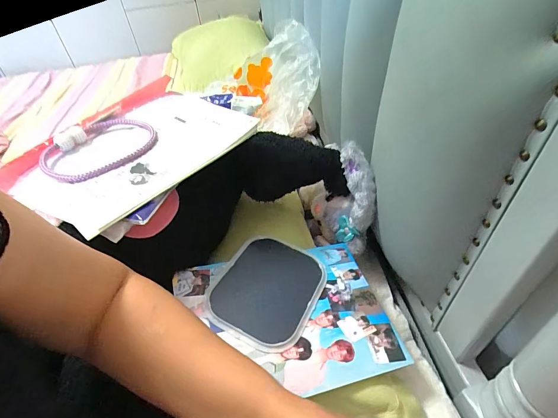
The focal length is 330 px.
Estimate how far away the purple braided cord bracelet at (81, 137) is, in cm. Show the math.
Opposite edges: (40, 170), (149, 125)
Physical span ~ 17.7 cm
Span in pixels = sqrt((149 - 40)**2 + (170 - 125)**2) = 118 px
Depth = focal length * physical span / span in pixels = 330 * 17.7 / 118 = 49.5 cm
